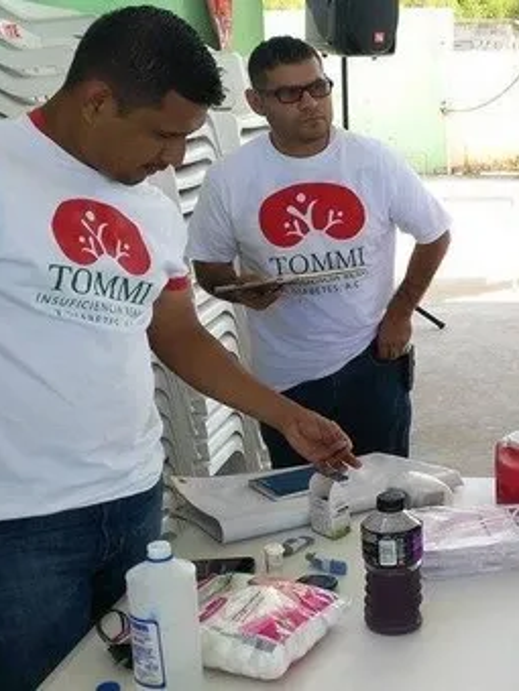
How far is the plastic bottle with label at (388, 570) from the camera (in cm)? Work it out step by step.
Opposite edges: (391, 487), (391, 635)
True span across the line of sight ≈ 20.2 cm
Span in pixels = 635 - 487 = 148 px
Focal length ≈ 1070 px
Distance = focal length × true span / span in pixels = 1070 × 20.2 / 148 = 146.0 cm
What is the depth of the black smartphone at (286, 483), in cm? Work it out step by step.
Opposite edges: (248, 484), (315, 470)
True span across the line of sight ≈ 12.5 cm
Span in pixels = √((315 - 248)² + (484 - 470)²) = 68 px
Distance = focal length × true span / span in pixels = 1070 × 12.5 / 68 = 196.7 cm
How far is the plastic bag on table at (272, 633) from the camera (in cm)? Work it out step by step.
Opposite edges: (199, 615), (341, 615)
True span across the line of sight ≈ 19.1 cm
Span in pixels = 341 - 199 = 142 px
Distance = focal length × true span / span in pixels = 1070 × 19.1 / 142 = 143.9 cm
